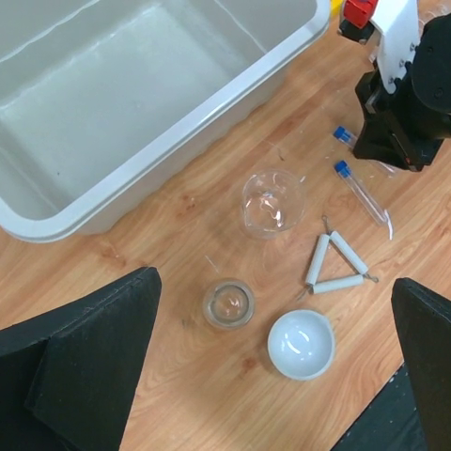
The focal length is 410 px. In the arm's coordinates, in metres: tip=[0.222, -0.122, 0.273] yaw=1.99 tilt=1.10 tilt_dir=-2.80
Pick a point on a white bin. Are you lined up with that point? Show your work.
White bin: at (65, 98)
Where the gripper would land if lowered straight down: (240, 305)
Gap right in the picture ≈ -0.185 m
Gap up in the picture ≈ 0.203 m
Picture right, in the arm's axes = (cos(yaw), sin(yaw)) = (cos(1.99), sin(1.99)) = (-0.407, 0.913)
Picture up, in the arm's axes = (-sin(yaw), cos(yaw)) = (-0.913, -0.407)
Move = gap right × picture right + gap up × picture up = -0.185 × (-0.407, 0.913) + 0.203 × (-0.913, -0.407) = (-0.110, -0.252) m
Target = tip + move = (0.222, -0.122) + (-0.110, -0.252) = (0.112, -0.374) m
Distance to move = √((-0.110)² + (-0.252)²) = 0.275 m
Lined up (within 0.02 m)? 0.275 ≥ 0.02, so no
